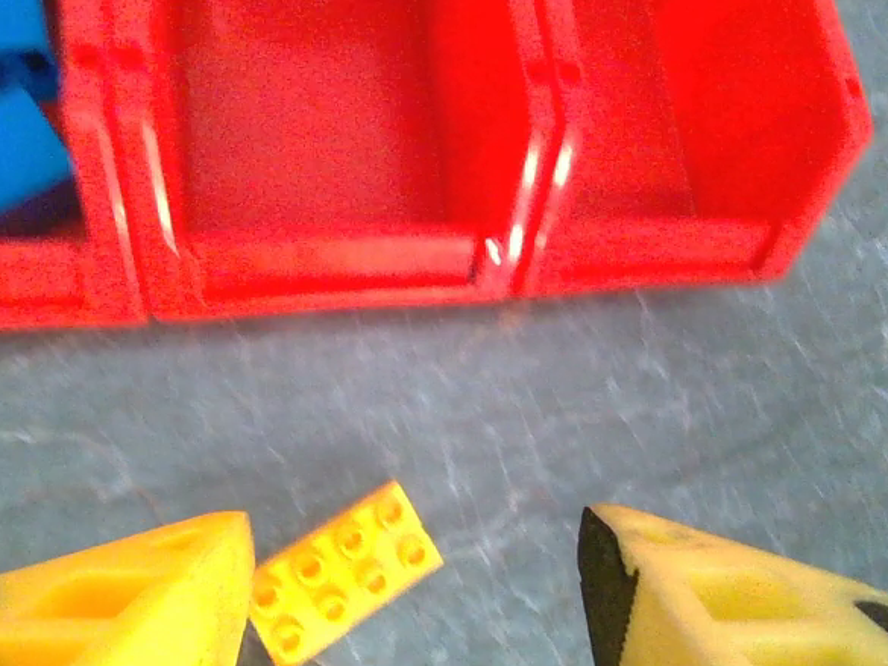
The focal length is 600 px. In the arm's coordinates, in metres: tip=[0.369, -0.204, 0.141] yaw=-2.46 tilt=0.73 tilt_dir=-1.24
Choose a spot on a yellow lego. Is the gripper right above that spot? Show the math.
Yellow lego: pixel (345, 572)
Where the gripper would land: (314, 494)
Error right in the picture ≈ 0.009 m
Error up in the picture ≈ -0.025 m
Picture right, in the arm's axes = (cos(yaw), sin(yaw)) = (cos(-2.46), sin(-2.46)) = (-0.777, -0.630)
Picture up, in the arm's axes = (-sin(yaw), cos(yaw)) = (0.630, -0.777)
Move = error right × picture right + error up × picture up = 0.009 × (-0.777, -0.630) + (-0.025) × (0.630, -0.777) = (-0.023, 0.014) m
Goal = tip + move = (0.369, -0.204) + (-0.023, 0.014) = (0.346, -0.190) m
Distance to move = √((-0.023)² + 0.014²) = 0.027 m
Lined up (within 0.02 m)? 0.027 ≥ 0.02, so no
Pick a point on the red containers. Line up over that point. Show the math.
Red containers: pixel (322, 261)
Where the gripper would land: (314, 494)
Error right in the picture ≈ -0.004 m
Error up in the picture ≈ 0.073 m
Picture right, in the arm's axes = (cos(yaw), sin(yaw)) = (cos(-2.46), sin(-2.46)) = (-0.777, -0.630)
Picture up, in the arm's axes = (-sin(yaw), cos(yaw)) = (0.630, -0.777)
Move = error right × picture right + error up × picture up = -0.004 × (-0.777, -0.630) + 0.073 × (0.630, -0.777) = (0.049, -0.054) m
Goal = tip + move = (0.369, -0.204) + (0.049, -0.054) = (0.418, -0.258) m
Distance to move = √(0.049² + (-0.054)²) = 0.073 m
Lined up before moving (within 0.02 m)? 0.073 ≥ 0.02, so no
